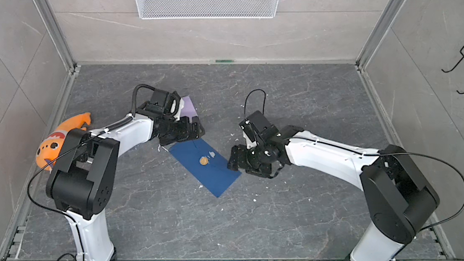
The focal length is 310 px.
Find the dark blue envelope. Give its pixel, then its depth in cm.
(207, 165), 94.8 cm
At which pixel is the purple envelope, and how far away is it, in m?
(188, 110), 1.098 m
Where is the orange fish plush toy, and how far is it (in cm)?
(53, 144), 89.2 cm
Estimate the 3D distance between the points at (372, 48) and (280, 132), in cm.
75.1
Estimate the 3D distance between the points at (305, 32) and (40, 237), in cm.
108.2
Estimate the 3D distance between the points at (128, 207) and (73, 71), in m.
0.64
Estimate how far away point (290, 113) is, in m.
1.08
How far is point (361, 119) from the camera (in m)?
1.07
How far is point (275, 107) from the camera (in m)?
1.10
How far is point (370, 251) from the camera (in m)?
0.59
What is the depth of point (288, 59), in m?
1.27
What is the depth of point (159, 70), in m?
1.21
